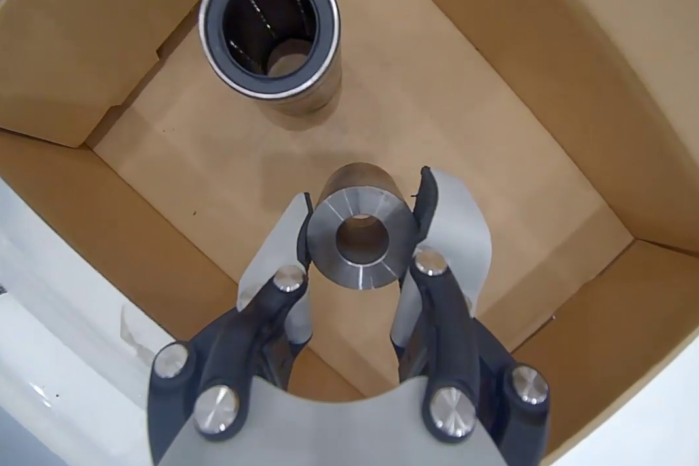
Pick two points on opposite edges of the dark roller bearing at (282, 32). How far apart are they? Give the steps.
Physical span ≈ 5.0 cm
Endpoints: (200, 34), (339, 32)
Span in the image = √((339 − 200)² + (34 − 32)²) = 139 px
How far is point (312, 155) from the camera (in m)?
0.18
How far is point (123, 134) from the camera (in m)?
0.18
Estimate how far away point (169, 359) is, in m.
0.07
